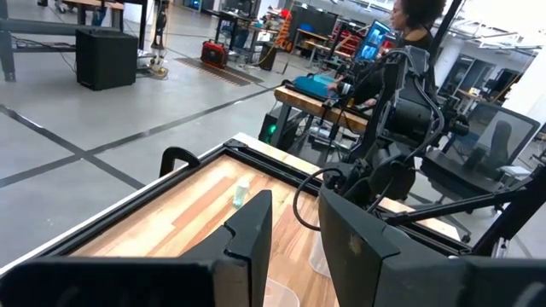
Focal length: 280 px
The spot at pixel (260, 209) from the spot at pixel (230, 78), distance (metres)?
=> 5.282
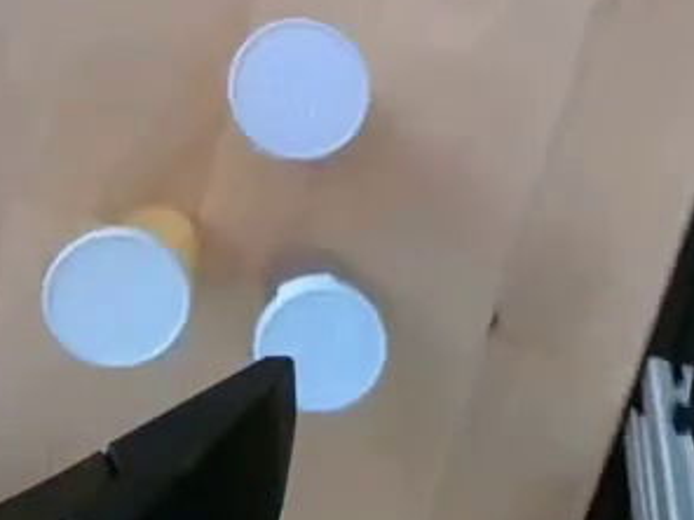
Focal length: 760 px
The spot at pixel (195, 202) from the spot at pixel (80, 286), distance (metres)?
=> 0.067
